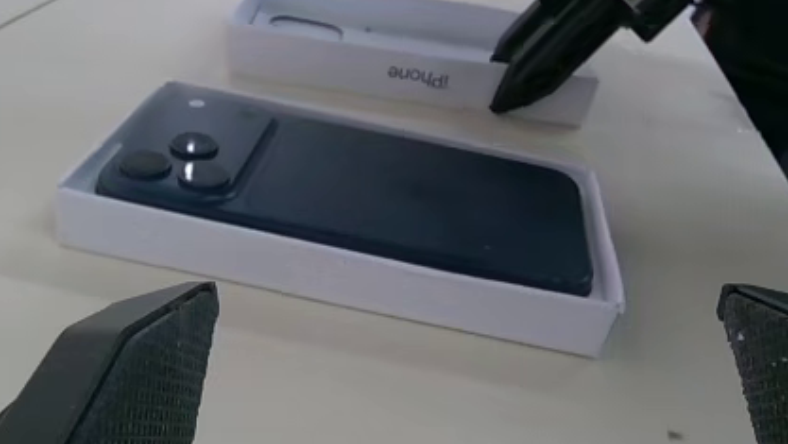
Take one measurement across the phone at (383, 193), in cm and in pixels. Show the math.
True size ≈ 16.1 cm
Edge pixels: (125, 136), (586, 238)
Size in pixels = √((586 - 125)² + (238 - 136)²) = 472 px
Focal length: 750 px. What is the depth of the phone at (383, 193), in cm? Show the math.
Distance from the camera = focal length · true size / size in pixels = 750 · 16.1 / 472 = 25.6 cm
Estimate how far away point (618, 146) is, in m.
0.393
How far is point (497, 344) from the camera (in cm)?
24.3
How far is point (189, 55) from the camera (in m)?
0.391
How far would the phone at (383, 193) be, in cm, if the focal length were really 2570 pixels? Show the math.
Distance from the camera = focal length · true size / size in pixels = 2570 · 16.1 / 472 = 87.7 cm
